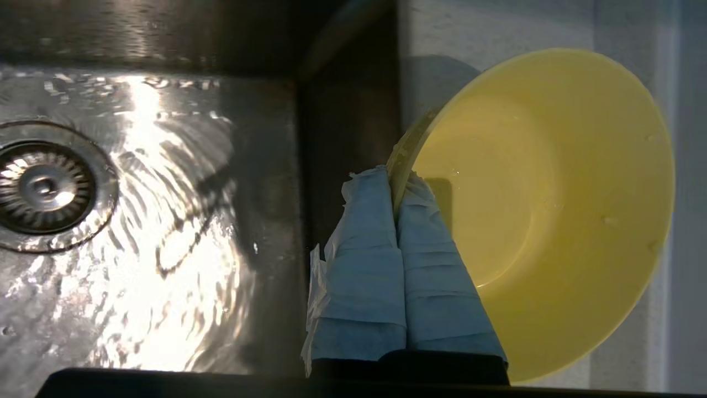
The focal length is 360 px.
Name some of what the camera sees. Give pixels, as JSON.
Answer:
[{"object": "pale yellow bowl", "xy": [552, 199]}]

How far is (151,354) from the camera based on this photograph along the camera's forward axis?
39.5 cm
